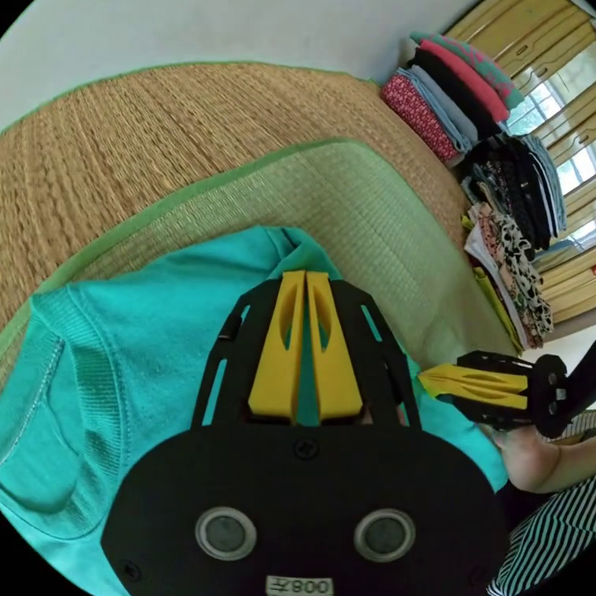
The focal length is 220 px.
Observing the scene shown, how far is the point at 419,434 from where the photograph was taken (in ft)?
0.161

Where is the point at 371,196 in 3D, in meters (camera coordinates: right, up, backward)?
(0.111, 0.152, -0.299)

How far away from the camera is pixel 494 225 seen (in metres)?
0.406

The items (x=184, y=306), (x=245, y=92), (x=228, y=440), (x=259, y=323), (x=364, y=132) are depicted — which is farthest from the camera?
(x=364, y=132)

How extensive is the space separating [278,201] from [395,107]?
0.737 metres

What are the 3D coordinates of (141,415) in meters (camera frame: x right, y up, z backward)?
(-0.107, -0.081, -0.117)

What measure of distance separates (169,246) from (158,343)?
3.11 inches

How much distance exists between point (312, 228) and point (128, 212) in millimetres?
184

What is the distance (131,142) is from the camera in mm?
162

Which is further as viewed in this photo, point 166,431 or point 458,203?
point 458,203

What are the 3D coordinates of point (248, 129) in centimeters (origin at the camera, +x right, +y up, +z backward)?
(-6.8, 22.1, -23.7)

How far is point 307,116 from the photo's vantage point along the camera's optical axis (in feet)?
1.009

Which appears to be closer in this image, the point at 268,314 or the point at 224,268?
the point at 268,314

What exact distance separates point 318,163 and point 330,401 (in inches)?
11.76

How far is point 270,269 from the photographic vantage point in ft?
0.593

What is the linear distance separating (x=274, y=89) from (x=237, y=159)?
0.243 metres

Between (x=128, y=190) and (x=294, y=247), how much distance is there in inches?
6.67

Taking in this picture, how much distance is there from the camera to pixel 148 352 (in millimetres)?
128

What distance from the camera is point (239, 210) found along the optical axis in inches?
7.78

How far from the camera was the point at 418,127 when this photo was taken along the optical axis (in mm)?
542

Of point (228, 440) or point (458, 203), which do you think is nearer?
point (228, 440)

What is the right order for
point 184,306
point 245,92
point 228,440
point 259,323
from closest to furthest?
point 228,440, point 259,323, point 184,306, point 245,92

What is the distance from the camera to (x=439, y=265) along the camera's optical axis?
32.9cm
